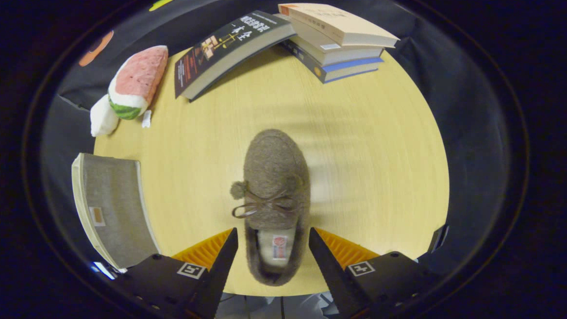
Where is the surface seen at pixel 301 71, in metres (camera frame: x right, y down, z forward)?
(0.037, -0.200, 0.261)

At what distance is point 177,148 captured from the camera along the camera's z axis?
25.0 cm

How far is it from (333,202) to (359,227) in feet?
0.22

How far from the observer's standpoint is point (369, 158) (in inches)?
8.81

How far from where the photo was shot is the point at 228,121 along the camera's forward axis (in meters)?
0.25

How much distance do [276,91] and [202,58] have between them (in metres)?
0.18

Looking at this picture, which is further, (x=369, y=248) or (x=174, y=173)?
(x=174, y=173)

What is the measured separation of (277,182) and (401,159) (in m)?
0.23

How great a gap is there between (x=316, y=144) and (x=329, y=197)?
9.3 cm

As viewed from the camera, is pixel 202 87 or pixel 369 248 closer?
pixel 369 248

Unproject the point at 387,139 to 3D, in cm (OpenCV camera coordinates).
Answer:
(18.2, -4.1, 22.7)

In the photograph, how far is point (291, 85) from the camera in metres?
0.26

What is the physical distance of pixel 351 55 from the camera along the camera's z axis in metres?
0.20

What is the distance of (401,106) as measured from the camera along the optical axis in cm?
23.6

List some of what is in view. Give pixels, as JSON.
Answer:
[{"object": "square black-and-white marker", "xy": [191, 270]}]

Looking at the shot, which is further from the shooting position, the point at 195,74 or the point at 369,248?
the point at 195,74

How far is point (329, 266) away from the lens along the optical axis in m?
0.08

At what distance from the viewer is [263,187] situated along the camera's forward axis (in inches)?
6.28
